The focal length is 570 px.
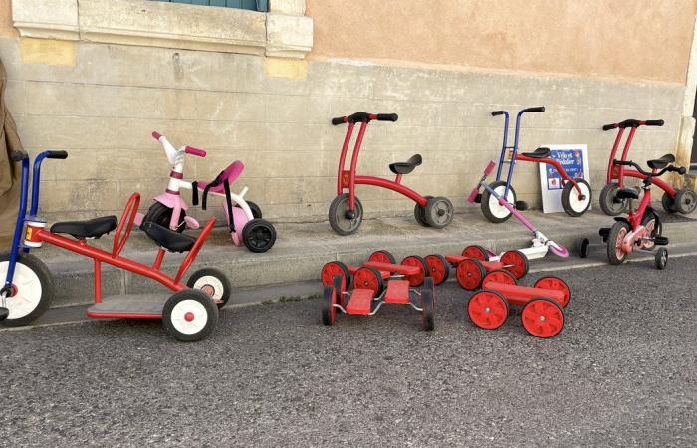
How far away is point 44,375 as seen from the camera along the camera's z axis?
2.95 meters

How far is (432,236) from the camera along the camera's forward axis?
235 inches

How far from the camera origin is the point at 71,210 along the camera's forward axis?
5352mm

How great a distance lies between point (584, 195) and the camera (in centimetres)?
722

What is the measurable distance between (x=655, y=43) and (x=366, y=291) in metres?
6.45

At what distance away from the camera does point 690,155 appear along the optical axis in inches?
349

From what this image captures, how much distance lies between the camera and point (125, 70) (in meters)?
5.29

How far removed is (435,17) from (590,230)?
3.03 meters

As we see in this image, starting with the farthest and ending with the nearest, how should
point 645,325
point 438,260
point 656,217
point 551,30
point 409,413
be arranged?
point 551,30 → point 656,217 → point 438,260 → point 645,325 → point 409,413

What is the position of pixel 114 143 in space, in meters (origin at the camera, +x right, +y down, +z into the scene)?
(-2.22, -0.76, 5.39)

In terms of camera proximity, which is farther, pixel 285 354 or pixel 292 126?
pixel 292 126

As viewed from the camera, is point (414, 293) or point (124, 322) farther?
point (414, 293)

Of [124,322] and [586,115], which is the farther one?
[586,115]

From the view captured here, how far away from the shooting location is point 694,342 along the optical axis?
11.8 feet

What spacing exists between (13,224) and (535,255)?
4.65 m

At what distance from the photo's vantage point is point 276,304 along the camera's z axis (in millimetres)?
4297

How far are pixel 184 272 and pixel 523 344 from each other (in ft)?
7.84

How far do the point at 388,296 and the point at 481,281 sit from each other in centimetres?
113

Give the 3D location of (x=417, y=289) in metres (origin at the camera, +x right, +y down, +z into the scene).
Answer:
(0.52, 0.49, 4.31)

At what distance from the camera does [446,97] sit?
22.4ft

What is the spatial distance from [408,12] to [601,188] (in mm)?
3934

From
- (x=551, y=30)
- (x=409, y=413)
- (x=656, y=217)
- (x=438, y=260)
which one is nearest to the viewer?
(x=409, y=413)

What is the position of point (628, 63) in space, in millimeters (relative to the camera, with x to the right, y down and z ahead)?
(3861, -2215, 7844)
